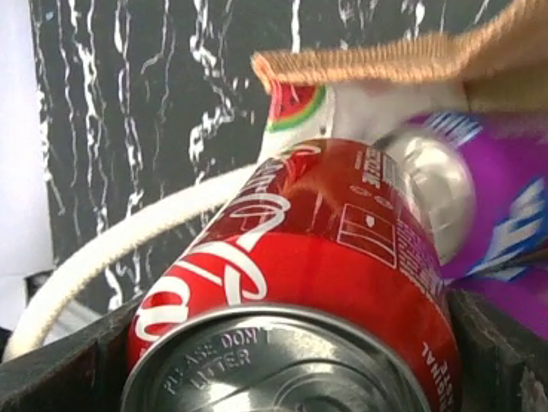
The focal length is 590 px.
The distance between the camera and the point at (64, 69) comes out to 0.59 metres.
Between the point at (86, 130) and the point at (181, 5), the one that lies farther from the camera is the point at (86, 130).
The distance between the lens and the point at (484, 246) is 0.19 metres.
From the lens, the point at (230, 146) is about 0.45 metres away.
In camera coordinates, the point at (456, 180) has a depth of 0.19 metres.
Relative to the camera, the point at (251, 256) sits at a depth of 0.11 metres.
